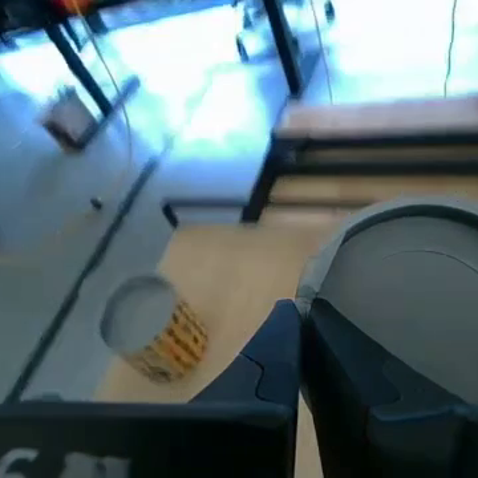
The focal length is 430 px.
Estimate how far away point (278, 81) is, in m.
2.464
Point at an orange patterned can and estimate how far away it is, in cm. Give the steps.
Pixel: (153, 329)
Edge pixels: (115, 291), (193, 369)
Size in the image = √((193 − 115)² + (369 − 291)²) = 110 px
True size ≈ 8.2 cm
Depth = focal length × true size / size in the image = 430 × 8.2 / 110 = 32.1 cm
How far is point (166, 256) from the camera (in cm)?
41.0
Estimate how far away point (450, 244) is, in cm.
12.0
